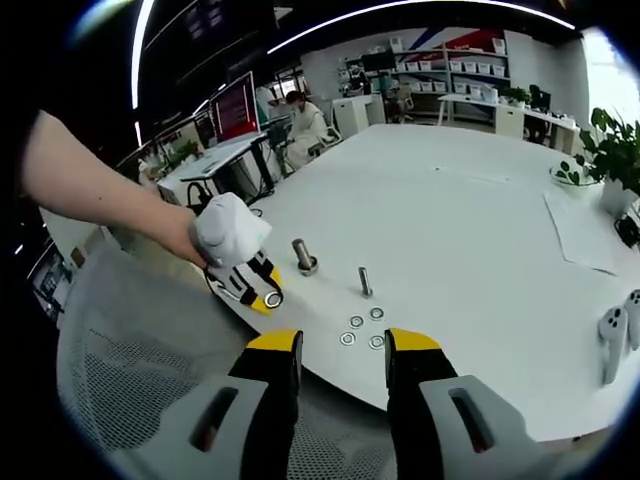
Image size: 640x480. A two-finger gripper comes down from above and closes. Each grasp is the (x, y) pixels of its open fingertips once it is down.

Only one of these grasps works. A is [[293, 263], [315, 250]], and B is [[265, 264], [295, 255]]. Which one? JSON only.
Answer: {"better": "A", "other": "finger_hits_object"}

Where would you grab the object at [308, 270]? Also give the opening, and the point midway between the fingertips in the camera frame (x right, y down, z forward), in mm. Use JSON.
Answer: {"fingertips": [[293, 257], [314, 252]], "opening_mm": 38, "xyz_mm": [-51, 28, 349]}

